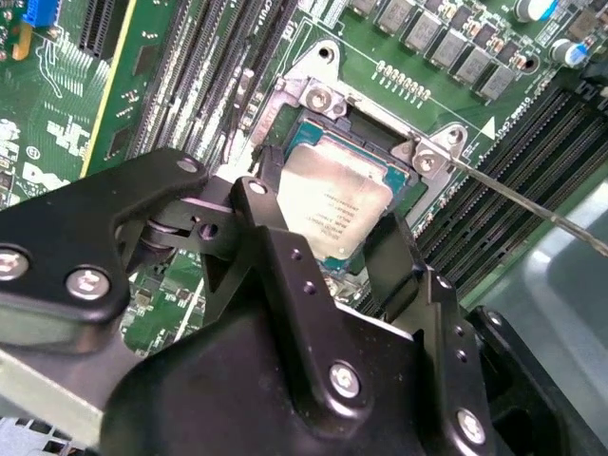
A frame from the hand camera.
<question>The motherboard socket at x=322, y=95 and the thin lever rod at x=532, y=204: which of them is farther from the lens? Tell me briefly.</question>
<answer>It would be the motherboard socket.</answer>
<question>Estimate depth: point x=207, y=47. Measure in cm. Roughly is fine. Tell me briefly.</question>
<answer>That's 13cm.</answer>
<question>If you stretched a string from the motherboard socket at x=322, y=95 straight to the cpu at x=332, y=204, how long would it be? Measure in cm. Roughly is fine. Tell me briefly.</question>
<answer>Close to 4cm.</answer>
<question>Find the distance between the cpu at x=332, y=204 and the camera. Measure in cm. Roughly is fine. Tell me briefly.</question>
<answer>Maybe 15cm.</answer>
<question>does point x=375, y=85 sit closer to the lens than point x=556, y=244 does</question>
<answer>Yep</answer>
